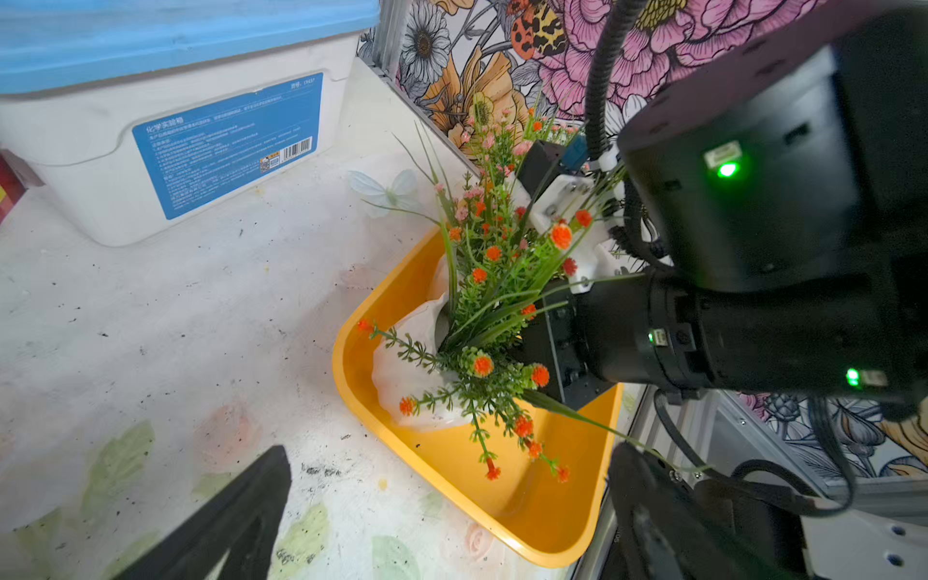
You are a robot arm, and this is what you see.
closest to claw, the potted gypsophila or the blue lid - the potted gypsophila
